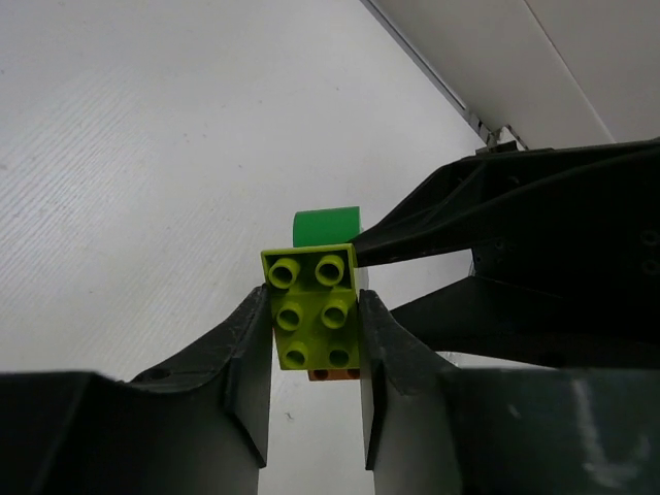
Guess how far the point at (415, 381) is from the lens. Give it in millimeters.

Approximately 67 mm

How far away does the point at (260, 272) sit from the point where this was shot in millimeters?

Approximately 395 mm

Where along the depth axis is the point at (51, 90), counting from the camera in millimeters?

Approximately 323 mm

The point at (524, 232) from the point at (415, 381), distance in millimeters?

Approximately 90 mm

